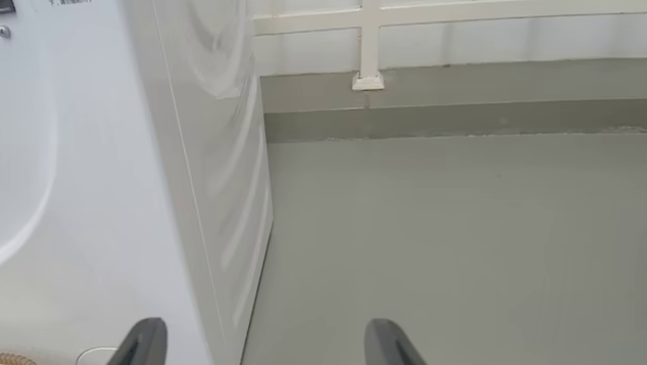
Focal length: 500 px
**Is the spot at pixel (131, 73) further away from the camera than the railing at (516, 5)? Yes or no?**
No

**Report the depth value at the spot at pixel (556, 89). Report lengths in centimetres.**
110.0cm

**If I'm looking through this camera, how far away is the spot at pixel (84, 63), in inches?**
12.6in

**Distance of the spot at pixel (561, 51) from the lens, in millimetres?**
1226mm

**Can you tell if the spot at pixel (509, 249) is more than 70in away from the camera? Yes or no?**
No

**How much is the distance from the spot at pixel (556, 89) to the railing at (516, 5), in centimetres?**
18.3cm

